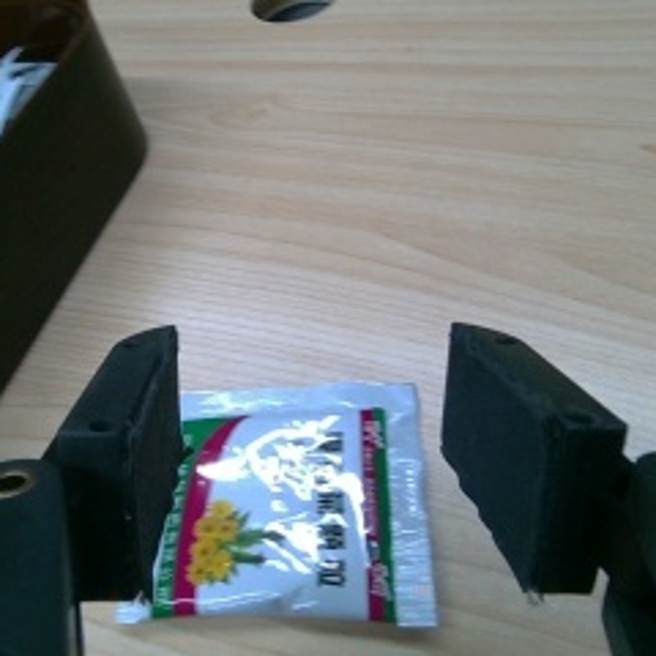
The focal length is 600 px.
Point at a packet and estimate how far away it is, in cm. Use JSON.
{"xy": [296, 539], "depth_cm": 15.6}
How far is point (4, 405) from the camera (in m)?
0.213
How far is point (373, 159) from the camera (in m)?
0.241
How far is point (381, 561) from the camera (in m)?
0.150
